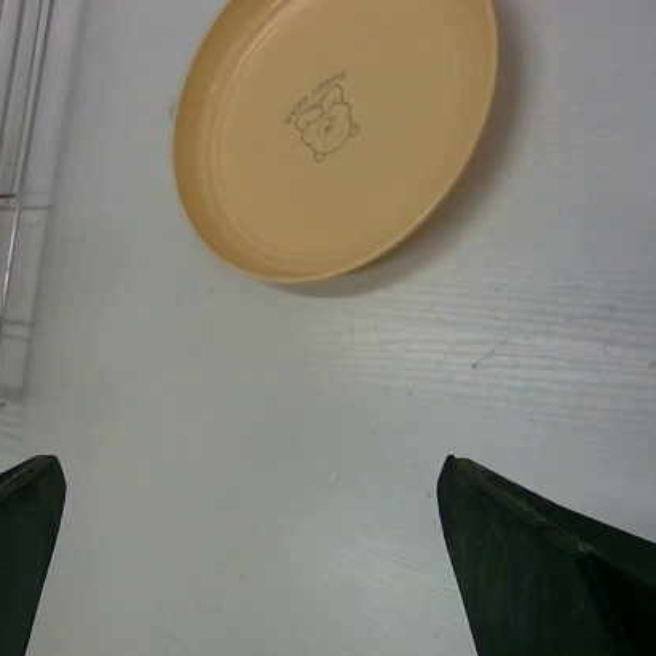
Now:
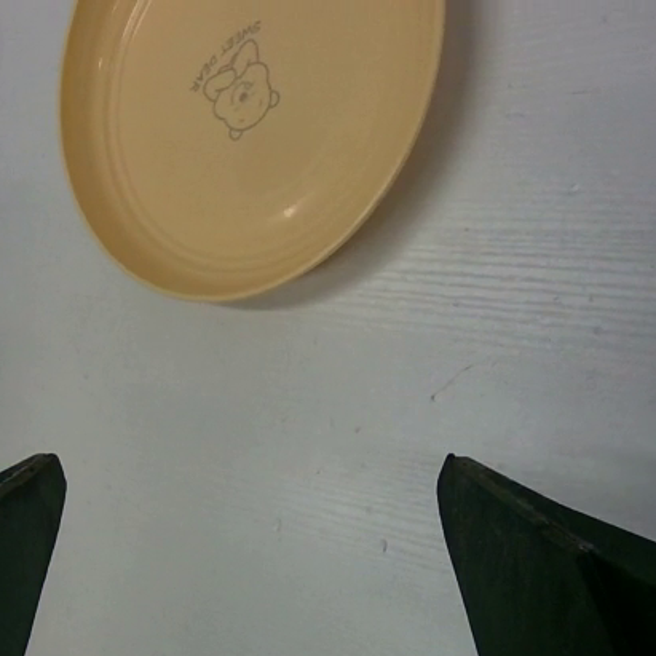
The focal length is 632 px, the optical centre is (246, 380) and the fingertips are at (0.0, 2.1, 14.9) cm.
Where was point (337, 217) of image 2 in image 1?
[400, 221]
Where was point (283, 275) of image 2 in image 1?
[349, 264]
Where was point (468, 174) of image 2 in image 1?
[510, 188]
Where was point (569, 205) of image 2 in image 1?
[590, 212]
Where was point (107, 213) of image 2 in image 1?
[205, 214]
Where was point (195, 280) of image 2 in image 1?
[275, 269]
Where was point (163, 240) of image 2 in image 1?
[250, 238]
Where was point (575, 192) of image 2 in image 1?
[595, 202]
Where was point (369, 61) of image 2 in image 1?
[434, 102]
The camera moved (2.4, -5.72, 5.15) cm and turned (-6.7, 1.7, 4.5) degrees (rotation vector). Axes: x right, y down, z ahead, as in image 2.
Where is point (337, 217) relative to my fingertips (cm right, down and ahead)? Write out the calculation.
Match in image 1: (400, 221)
Lens distortion: small
Without the rotation = (400, 221) rotated by (6.7, -1.7, -4.5) degrees = (370, 130)
Parallax in y = 130 - 217 = -87 px
Pixels from centre = 130 - 380 = -250 px
Depth = (focal length * move down - pixels from centre * move ahead) / parallax = (632 * (-5.72) - (-250) * 5.15) / (-87) = (-3615.04 - (-1287.5)) / (-87) = -2327.54 / (-87) = 26.8 cm
Right of the camera = (x - centre x) * depth / focal length = (337 - 246) * 26.8 / 632 = 3.9 cm
Down from the camera = (y - centre y) * depth / focal length = (217 - 380) * 26.8 / 632 = -6.9 cm
From the fingertips = (right, down, depth) - fingertips = (3.9, -6.9, 26.8) - (0.0, 2.1, 14.9) = (3.9, -9.0, 11.9) cm
Would the fingertips close on that exact spot? no
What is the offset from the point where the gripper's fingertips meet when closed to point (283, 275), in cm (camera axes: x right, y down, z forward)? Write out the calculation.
Match in image 1: (349, 264)
Lens distortion: small
Without the rotation = (349, 264) rotated by (6.7, -1.7, -4.5) degrees = (320, 179)
Parallax in y = 179 - 275 = -96 px
Pixels from centre = 179 - 380 = -201 px
Depth = (focal length * move down - pixels from centre * move ahead) / parallax = (632 * (-5.72) - (-201) * 5.15) / (-96) = (-3615.04 - (-1035.15)) / (-96) = -2579.89 / (-96) = 26.9 cm
Right of the camera = (x - centre x) * depth / focal length = (283 - 246) * 26.9 / 632 = 1.6 cm
Down from the camera = (y - centre y) * depth / focal length = (275 - 380) * 26.9 / 632 = -4.5 cm
From the fingertips = (right, down, depth) - fingertips = (1.6, -4.5, 26.9) - (0.0, 2.1, 14.9) = (1.6, -6.6, 12.0) cm
Would the fingertips close on that exact spot? no
